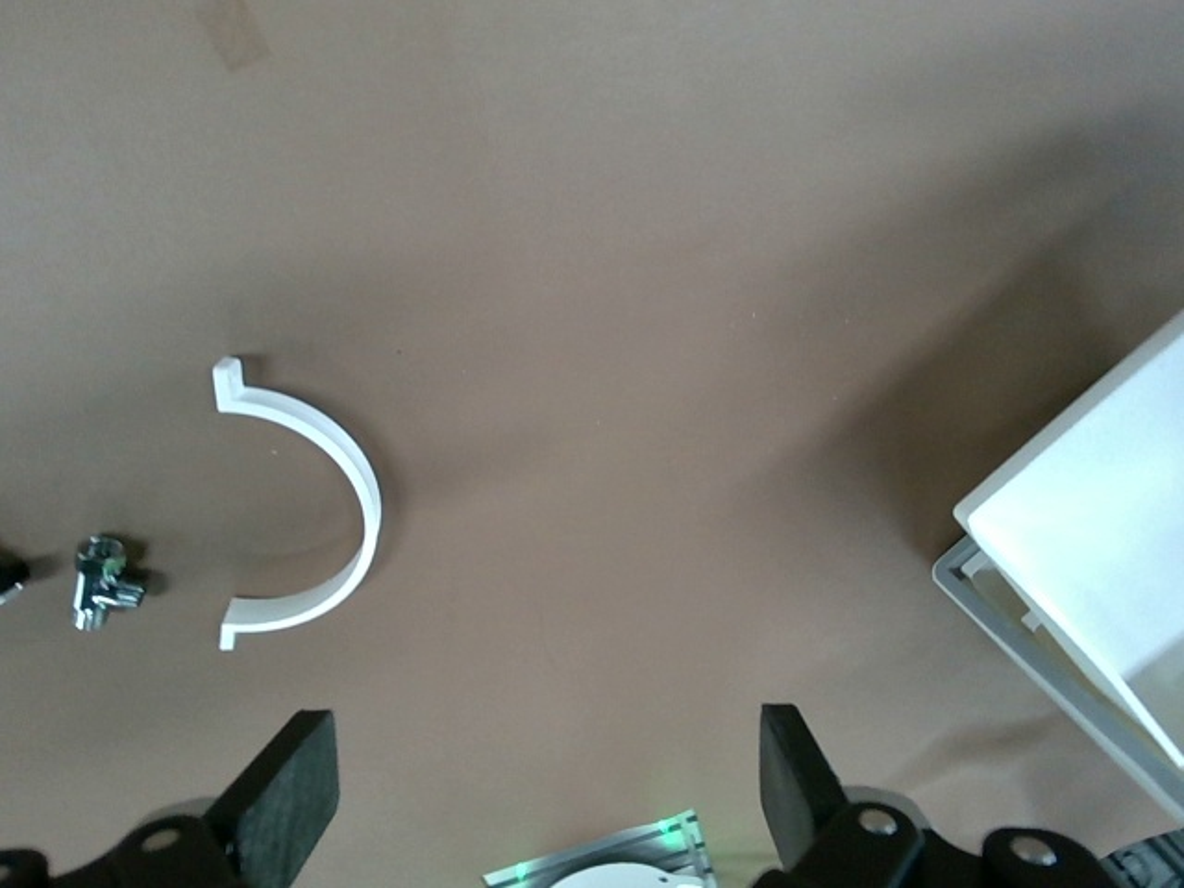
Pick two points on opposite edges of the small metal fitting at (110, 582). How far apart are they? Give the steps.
Actual span ≈ 4.7 cm
Edges: (110, 537), (110, 611)
Apparent span = 611 - 537 = 74 px
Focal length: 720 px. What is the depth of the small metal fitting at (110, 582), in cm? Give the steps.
Distance from the camera = focal length · actual span / apparent span = 720 · 4.7 / 74 = 45.7 cm
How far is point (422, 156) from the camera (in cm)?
38.1
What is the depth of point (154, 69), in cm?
34.7
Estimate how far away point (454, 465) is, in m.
0.459
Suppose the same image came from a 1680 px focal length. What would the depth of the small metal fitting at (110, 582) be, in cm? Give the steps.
Distance from the camera = focal length · actual span / apparent span = 1680 · 4.7 / 74 = 106.7 cm
